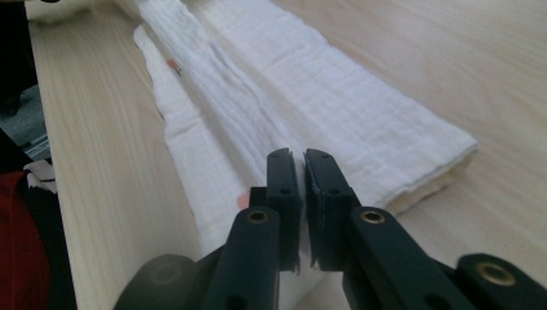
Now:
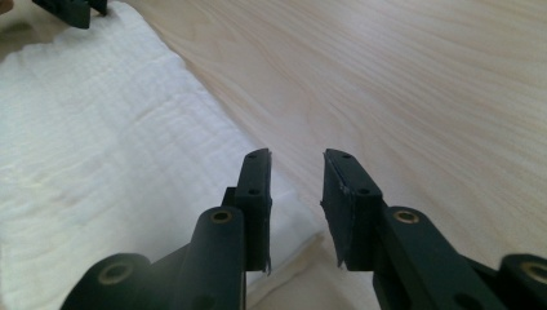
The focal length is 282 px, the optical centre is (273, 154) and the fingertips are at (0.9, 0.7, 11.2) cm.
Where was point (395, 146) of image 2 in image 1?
[521, 96]
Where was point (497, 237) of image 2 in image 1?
out of view
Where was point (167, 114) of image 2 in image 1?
[301, 59]
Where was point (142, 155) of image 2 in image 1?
[283, 90]
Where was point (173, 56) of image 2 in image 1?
[293, 16]
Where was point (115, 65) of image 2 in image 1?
[239, 23]
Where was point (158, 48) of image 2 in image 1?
[277, 9]
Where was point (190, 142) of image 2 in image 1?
[330, 79]
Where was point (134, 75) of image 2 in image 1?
[261, 30]
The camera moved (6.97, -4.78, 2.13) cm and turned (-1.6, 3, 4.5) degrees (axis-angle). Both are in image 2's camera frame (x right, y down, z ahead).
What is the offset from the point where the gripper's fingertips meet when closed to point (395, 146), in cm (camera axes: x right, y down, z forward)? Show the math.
Match in image 1: (521, 96)
Lens distortion: small
With the camera's turn undone = (521, 96) rotated by (1.6, -3, -4.5) degrees = (492, 72)
Shift in x = 492 - 395 = 97 px
Pixels from centre = 492 - 273 = 219 px
Depth = (focal length × move right - pixels from centre × move ahead) / shift = (282 × 6.97 - 219 × 2.13) / 97 = (1965.54 - 466.47) / 97 = 1499.07 / 97 = 15.5 cm
Right of the camera = (x - centre x) × depth / focal length = (395 - 273) × 15.5 / 282 = 6.7 cm
Down from the camera = (y - centre y) × depth / focal length = (146 - 154) × 15.5 / 282 = -0.4 cm
From the fingertips = (right, down, depth) - fingertips = (6.7, -0.4, 15.5) - (0.9, 0.7, 11.2) = (5.8, -1.1, 4.3) cm
Between the fingers? no
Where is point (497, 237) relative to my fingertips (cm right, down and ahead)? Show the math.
Match in image 1: out of view, so can't triangulate
Depth by eye ≈ 12.2 cm
Right of the camera = (x - centre x) × depth / focal length = (497 - 273) × 12.2 / 282 = 9.7 cm
Down from the camera = (y - centre y) × depth / focal length = (237 - 154) × 12.2 / 282 = 3.6 cm
From the fingertips = (right, down, depth) - fingertips = (9.7, 3.6, 12.2) - (0.9, 0.7, 11.2) = (8.8, 2.9, 1.0) cm
Between the fingers? no
